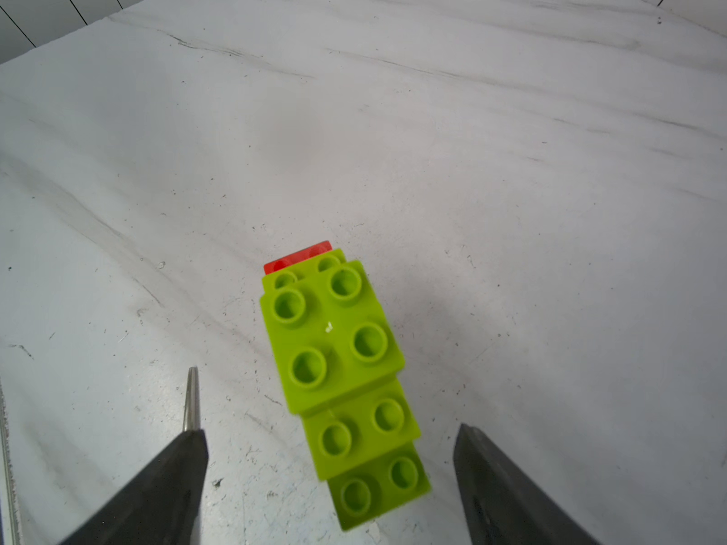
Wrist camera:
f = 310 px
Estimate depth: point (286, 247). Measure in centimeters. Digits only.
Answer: 24.4
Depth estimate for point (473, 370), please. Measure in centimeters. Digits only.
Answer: 20.9
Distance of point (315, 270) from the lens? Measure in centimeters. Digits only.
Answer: 10.8
